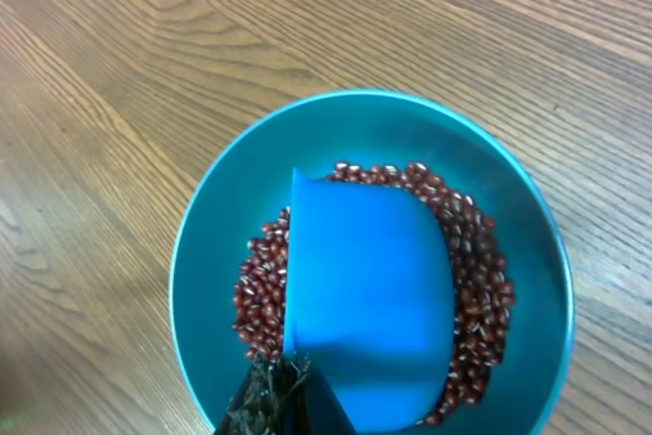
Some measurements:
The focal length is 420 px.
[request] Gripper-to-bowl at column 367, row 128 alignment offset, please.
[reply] 32 mm to the right, 34 mm up.
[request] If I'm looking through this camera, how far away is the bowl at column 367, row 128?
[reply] 193 mm.
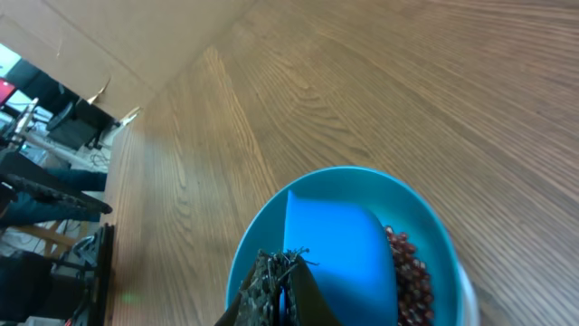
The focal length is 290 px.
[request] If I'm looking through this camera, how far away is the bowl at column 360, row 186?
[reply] 235 mm.
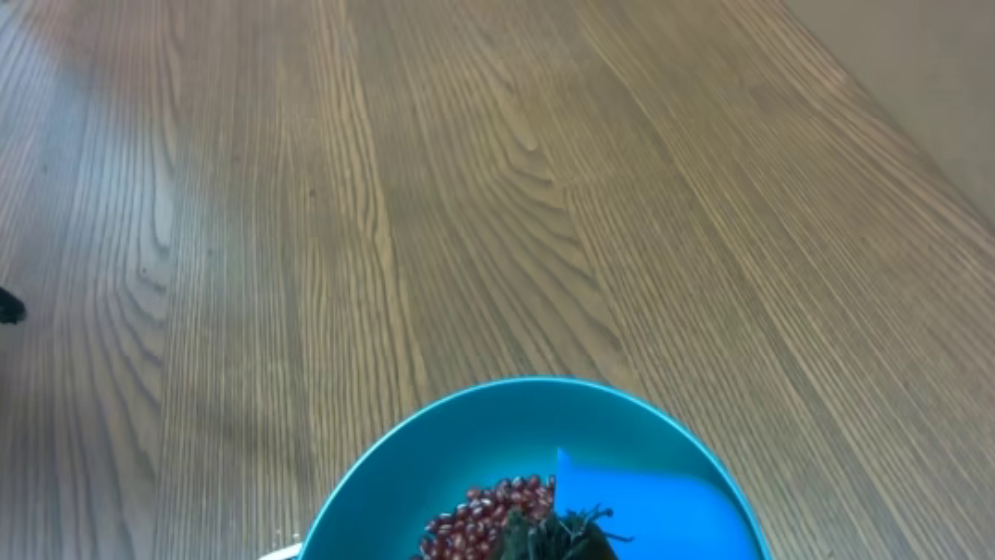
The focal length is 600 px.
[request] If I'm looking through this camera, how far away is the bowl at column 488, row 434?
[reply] 262 mm.
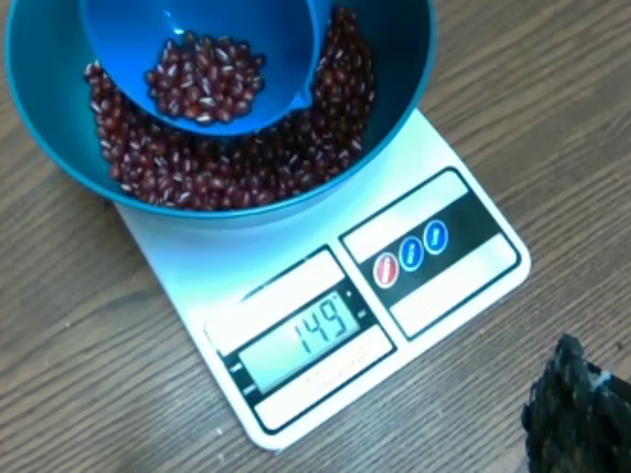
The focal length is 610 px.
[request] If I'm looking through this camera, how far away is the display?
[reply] 272 mm.
